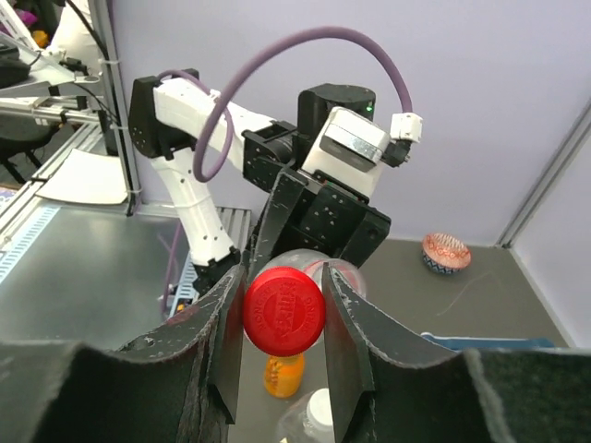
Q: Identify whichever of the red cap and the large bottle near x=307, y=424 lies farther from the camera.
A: The large bottle
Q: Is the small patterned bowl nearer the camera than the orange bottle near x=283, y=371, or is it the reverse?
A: The orange bottle
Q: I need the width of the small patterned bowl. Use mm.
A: 118 mm
